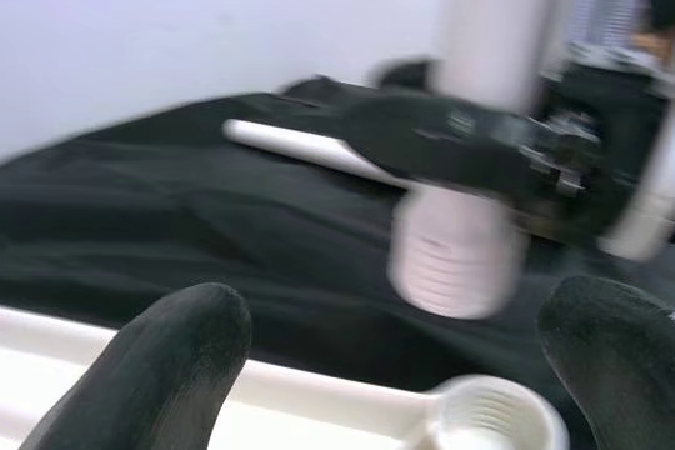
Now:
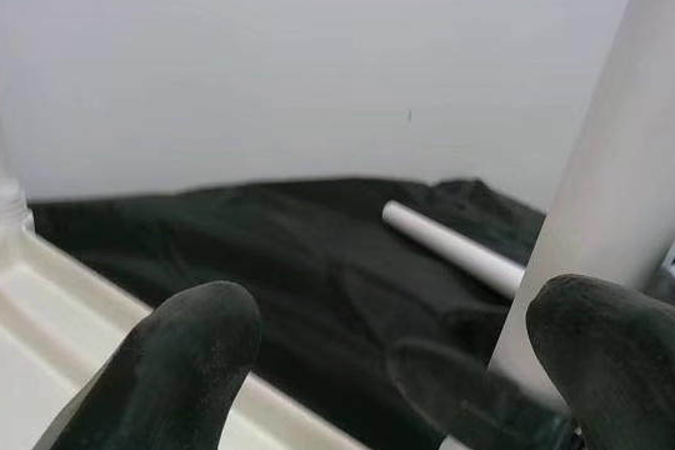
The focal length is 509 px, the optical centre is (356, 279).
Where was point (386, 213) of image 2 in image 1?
[228, 131]
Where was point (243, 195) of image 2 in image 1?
[63, 153]
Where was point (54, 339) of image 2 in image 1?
out of view
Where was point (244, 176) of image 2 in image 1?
[56, 131]
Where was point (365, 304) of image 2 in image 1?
[231, 227]
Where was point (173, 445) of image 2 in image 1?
on the gripper
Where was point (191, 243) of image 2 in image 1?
[17, 220]
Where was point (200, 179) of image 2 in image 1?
[1, 147]
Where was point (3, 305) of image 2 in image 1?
out of view
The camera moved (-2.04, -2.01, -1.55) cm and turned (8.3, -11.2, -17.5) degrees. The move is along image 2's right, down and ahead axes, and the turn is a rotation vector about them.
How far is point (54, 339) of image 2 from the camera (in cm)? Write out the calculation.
In image 1: out of view, so can't triangulate
Depth by eye: about 32.6 cm
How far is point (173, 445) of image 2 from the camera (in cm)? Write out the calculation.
In image 1: it moves with the camera, so can't triangulate
Depth by eye: about 6.4 cm
